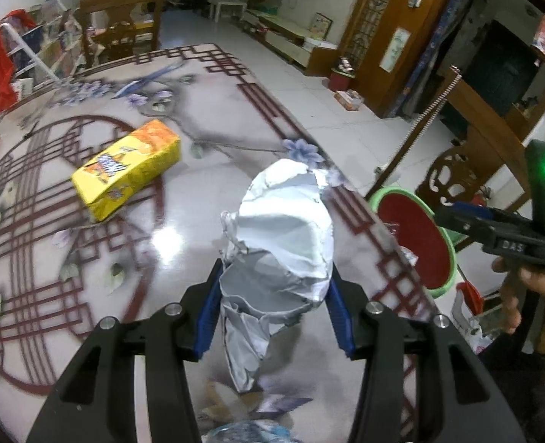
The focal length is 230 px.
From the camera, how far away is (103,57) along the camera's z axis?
0.727 meters

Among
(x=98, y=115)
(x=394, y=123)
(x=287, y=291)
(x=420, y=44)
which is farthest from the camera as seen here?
(x=394, y=123)

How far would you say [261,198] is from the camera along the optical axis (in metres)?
0.094

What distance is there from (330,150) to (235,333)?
1.632 metres

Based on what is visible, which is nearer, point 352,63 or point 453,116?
point 352,63

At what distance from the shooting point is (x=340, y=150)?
1.595m

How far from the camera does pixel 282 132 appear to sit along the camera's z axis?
34.8 centimetres

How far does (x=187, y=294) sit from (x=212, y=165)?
0.226 m

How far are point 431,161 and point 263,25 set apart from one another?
2737mm

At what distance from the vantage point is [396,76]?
5.476 feet

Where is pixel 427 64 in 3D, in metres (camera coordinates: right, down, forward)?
(1.571, -1.542, 1.567)

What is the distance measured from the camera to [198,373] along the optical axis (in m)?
0.167

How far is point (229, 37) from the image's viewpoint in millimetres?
2535

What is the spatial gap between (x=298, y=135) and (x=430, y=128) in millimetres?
3001

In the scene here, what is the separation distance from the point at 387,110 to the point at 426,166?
72.7 cm

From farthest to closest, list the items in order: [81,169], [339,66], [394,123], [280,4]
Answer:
[280,4] > [394,123] > [339,66] > [81,169]

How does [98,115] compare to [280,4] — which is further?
[280,4]

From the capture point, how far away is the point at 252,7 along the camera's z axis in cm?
271.6

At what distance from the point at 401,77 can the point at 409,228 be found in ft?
6.685

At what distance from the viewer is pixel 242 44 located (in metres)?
2.423

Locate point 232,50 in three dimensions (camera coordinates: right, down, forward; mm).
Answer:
(-496, -2050, 2246)

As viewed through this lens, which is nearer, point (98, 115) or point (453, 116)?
point (98, 115)

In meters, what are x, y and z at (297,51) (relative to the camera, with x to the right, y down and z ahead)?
(0.279, -1.907, 2.125)
